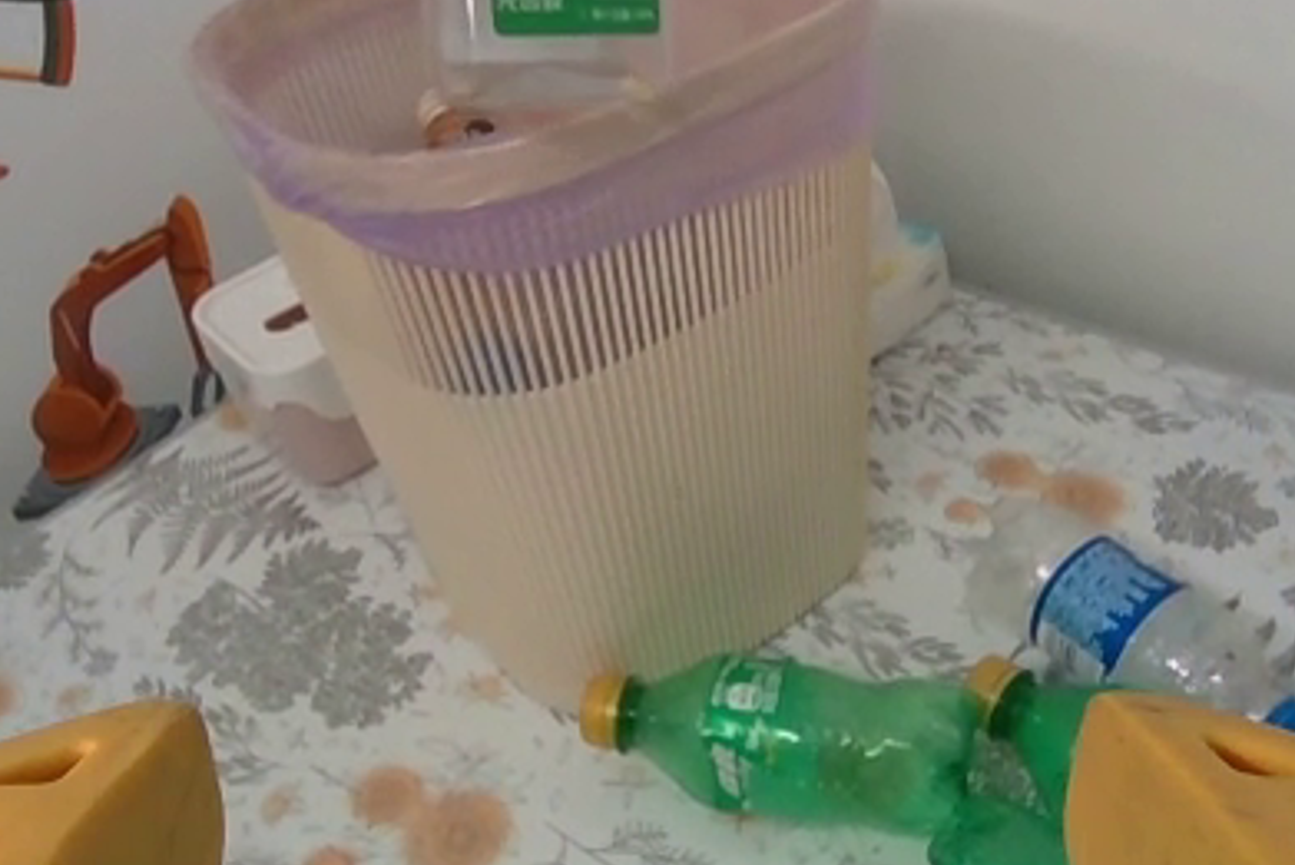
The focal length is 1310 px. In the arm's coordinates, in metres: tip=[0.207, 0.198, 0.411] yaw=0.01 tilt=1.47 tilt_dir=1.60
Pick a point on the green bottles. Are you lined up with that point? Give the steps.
Green bottles: pixel (829, 740)
Spot straight below the gripper: below the image
Offset right in the image ≈ 0.021 m
Offset up in the image ≈ 0.272 m
Image right, in the arm's axes = (cos(yaw), sin(yaw)) = (cos(0.01), sin(0.01)) = (1.000, 0.010)
Image up, in the arm's axes = (-sin(yaw), cos(yaw)) = (-0.010, 1.000)
Move = offset right × image right + offset up × image up = 0.021 × (1.000, 0.010) + 0.272 × (-0.010, 1.000) = (0.018, 0.272) m
Goal = tip + move = (0.207, 0.198) + (0.018, 0.272) = (0.225, 0.470) m
Distance to move = √(0.018² + 0.272²) = 0.273 m
Lined up (within 0.02 m)? 0.273 ≥ 0.02, so no
